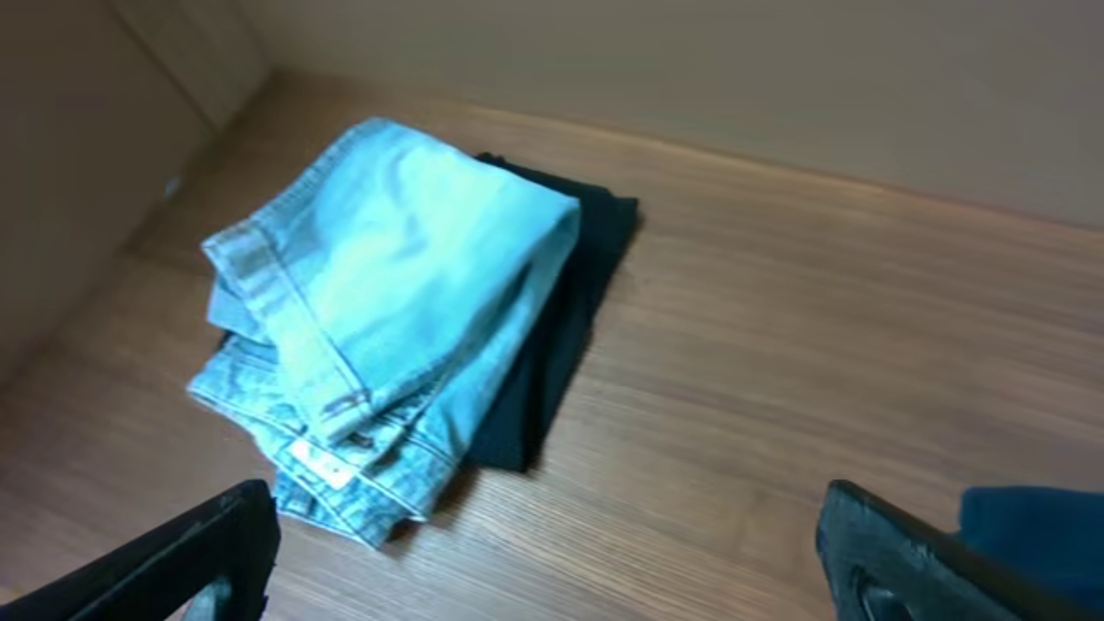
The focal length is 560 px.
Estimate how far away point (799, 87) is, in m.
0.42
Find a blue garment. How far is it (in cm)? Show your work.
Pixel: (388, 269)
Opposite edges: (274, 461), (442, 144)
Size in the image = √((442 − 274)² + (461 − 144)²) = 359 px
True size ≈ 26.2 cm
Distance = focal length × true size ÷ size in the image = 560 × 26.2 ÷ 359 = 40.9 cm
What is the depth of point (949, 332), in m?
0.41
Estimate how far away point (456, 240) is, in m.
0.41
